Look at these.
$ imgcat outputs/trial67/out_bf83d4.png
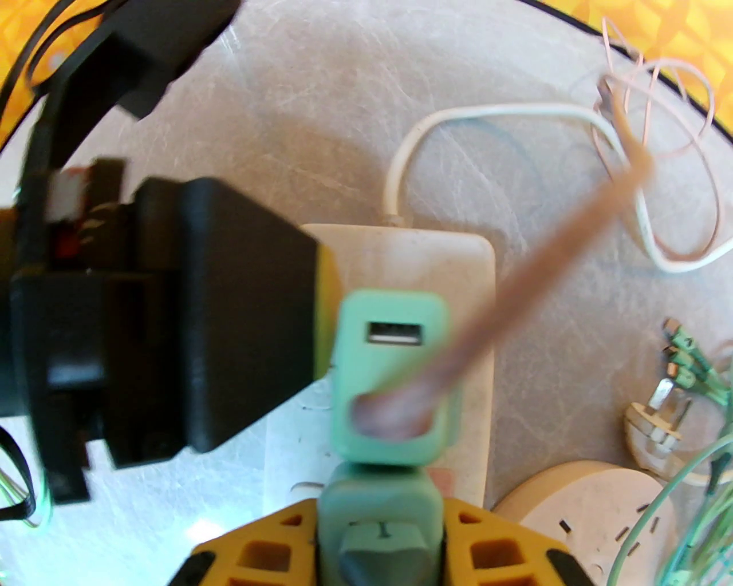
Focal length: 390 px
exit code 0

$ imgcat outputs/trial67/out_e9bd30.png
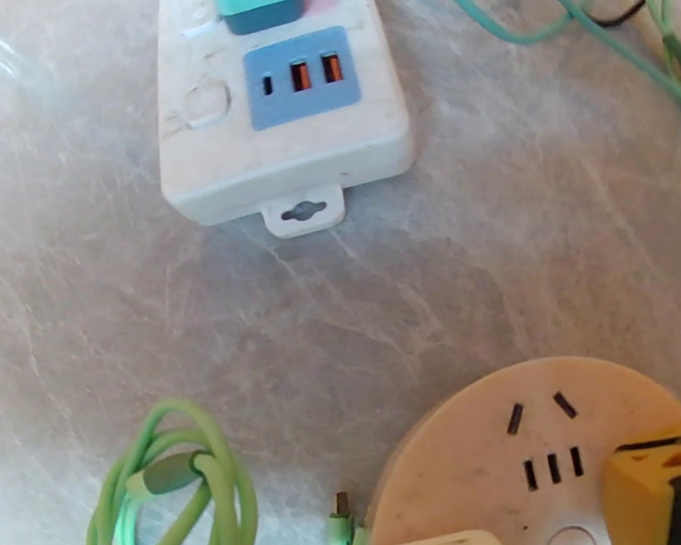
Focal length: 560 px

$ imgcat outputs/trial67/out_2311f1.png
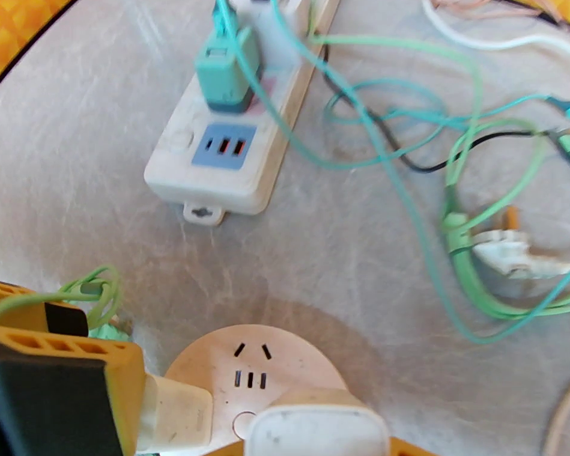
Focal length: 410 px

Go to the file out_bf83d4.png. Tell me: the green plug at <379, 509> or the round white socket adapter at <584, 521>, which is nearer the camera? The green plug.
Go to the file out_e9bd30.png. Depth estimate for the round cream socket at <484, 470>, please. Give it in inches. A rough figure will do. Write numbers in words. Five inches.
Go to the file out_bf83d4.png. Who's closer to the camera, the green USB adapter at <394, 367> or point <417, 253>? The green USB adapter at <394, 367>.
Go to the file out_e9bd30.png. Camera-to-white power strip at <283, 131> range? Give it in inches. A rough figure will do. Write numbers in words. Six inches.
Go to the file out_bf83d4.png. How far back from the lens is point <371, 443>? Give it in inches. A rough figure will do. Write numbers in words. Three inches.
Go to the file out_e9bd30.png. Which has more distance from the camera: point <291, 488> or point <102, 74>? Point <102, 74>.
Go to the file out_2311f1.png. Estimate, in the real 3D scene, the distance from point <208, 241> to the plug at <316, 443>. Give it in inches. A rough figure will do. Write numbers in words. Eight inches.
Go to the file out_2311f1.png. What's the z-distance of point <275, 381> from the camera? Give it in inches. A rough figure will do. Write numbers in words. Seven inches.
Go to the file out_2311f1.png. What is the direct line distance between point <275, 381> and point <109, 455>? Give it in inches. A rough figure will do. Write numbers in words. Four inches.
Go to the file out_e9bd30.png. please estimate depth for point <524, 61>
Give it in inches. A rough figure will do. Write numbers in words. Seven inches.
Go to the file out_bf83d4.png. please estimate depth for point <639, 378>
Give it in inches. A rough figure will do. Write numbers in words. Six inches.
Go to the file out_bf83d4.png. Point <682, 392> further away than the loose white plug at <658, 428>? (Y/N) Y.
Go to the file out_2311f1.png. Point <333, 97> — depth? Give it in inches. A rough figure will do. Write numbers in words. Eleven inches.
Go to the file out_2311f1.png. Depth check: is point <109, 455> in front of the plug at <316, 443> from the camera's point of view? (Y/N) N.
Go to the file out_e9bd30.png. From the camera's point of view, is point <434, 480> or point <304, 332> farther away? Point <304, 332>.
